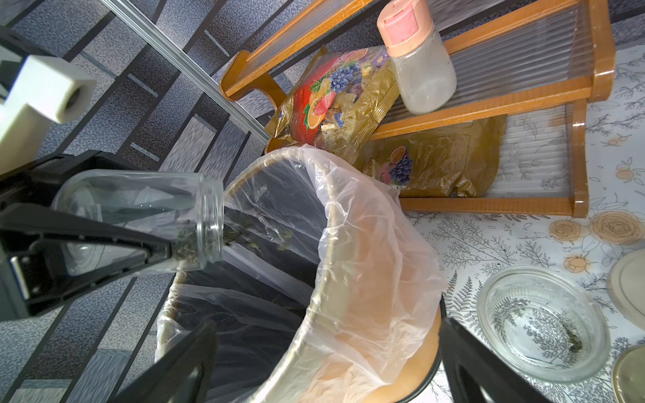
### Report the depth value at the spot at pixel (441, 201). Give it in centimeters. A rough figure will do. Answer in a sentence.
The camera is separated from the spot at pixel (441, 201) by 36 centimeters.

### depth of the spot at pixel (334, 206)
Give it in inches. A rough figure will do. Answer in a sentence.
The spot at pixel (334, 206) appears at a camera distance of 6 inches.

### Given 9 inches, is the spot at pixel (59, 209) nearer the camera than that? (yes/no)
yes

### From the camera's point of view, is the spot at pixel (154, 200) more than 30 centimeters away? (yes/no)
no

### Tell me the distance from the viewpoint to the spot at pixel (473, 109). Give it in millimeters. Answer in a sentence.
The distance between the lens and the spot at pixel (473, 109) is 249 millimeters.

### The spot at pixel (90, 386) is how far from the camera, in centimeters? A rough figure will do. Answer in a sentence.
Looking through the camera, the spot at pixel (90, 386) is about 55 centimeters away.

